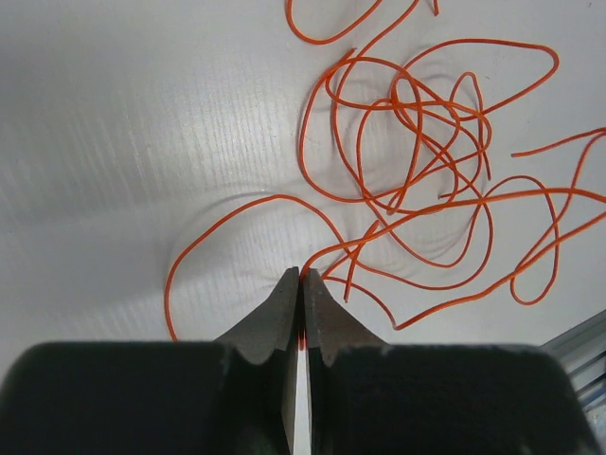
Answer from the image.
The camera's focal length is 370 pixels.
Q: Let me check the distance from the point at (494, 391) to the point at (290, 287). Give it in inches.
A: Roughly 3.6 inches in a straight line.
Q: Measure how far the point at (585, 89) and the point at (553, 238) are from each other. Give it in inches.
A: I get 4.3 inches.
Q: What's nearer the camera in this picture, the point at (553, 238) or the point at (290, 287)?
A: The point at (290, 287) is nearer.
Q: how far away is the point at (585, 89) from the camera in this shot
Give it in inches.
A: Roughly 10.0 inches.
Q: Does the point at (428, 282) appear closer to the camera than the point at (201, 300) in this picture?
A: No
Q: how much behind the point at (494, 391) is the point at (347, 193)
Give it in inches.
A: 6.8 inches behind.
Q: Now find how far the point at (201, 300) is from the point at (347, 193). Give it in inches.
A: It comes to 3.8 inches.
